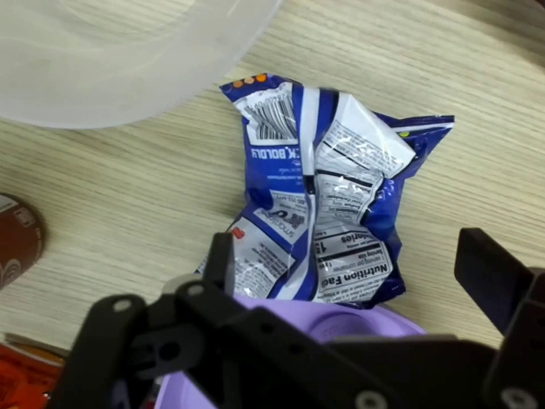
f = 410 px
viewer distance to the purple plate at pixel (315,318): 28.7 centimetres
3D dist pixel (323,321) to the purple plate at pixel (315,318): 0.7 centimetres
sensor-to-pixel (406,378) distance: 8.3 centimetres
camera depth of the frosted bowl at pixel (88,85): 19.6 centimetres
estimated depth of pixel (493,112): 26.1 centimetres
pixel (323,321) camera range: 28.4 centimetres
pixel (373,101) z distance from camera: 25.7 centimetres
